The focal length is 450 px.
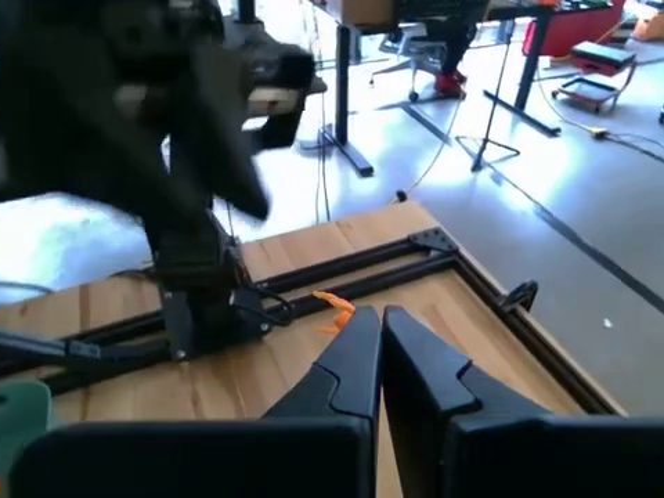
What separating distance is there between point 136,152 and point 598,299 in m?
2.047

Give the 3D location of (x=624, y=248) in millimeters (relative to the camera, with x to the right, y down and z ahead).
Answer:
(1363, -3, 2047)

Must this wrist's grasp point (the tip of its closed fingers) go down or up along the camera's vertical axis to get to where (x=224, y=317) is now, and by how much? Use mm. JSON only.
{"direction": "down", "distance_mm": 68}

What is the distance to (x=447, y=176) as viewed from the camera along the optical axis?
2514 millimetres

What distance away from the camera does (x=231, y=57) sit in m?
0.179

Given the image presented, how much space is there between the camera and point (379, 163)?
260.5 cm

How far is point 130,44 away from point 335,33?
98.35 inches

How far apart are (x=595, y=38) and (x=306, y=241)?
12.800 feet

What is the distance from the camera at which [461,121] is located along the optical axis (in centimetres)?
302.8

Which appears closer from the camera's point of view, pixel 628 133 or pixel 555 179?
pixel 555 179

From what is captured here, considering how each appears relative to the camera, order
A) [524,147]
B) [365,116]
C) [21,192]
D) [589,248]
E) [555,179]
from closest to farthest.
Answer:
[21,192] → [589,248] → [555,179] → [524,147] → [365,116]

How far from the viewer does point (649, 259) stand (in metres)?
1.988

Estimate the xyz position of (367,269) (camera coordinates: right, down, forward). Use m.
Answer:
(0.055, 0.031, 0.694)

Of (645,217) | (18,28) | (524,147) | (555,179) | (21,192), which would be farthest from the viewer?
(524,147)

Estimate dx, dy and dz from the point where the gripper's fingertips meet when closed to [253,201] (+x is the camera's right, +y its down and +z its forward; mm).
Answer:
(-39, -34, 40)

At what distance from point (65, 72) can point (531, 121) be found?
329.5 cm

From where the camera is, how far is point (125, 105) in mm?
175

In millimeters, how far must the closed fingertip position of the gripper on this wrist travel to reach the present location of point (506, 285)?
1918

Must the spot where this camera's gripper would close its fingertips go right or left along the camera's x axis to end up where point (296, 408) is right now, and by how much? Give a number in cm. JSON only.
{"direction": "left", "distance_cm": 1.8}

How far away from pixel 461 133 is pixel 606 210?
101.5 cm

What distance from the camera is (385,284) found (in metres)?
0.667

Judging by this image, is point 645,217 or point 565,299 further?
point 645,217

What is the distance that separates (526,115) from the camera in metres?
3.036

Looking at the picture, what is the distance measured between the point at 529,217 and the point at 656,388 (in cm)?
97.2

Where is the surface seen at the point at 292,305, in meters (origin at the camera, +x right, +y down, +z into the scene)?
(-0.055, 0.079, 0.633)

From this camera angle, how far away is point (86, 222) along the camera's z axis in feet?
6.991

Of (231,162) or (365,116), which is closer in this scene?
(231,162)
